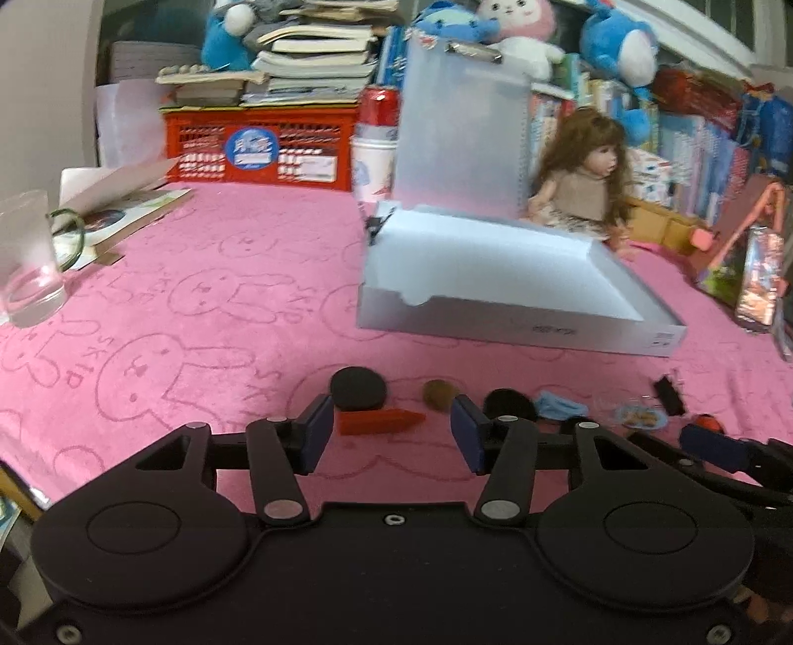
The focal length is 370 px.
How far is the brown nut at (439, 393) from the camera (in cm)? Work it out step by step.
Real span ≈ 1.8 cm
Edges: (434, 410), (444, 380)
Span in the image = √((444 − 434)² + (410 − 380)²) = 32 px
Distance from the camera = focal length × real span ÷ span in the image = 370 × 1.8 ÷ 32 = 20.8 cm
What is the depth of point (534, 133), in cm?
55.8
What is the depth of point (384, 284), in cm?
32.1
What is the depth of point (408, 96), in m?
0.51
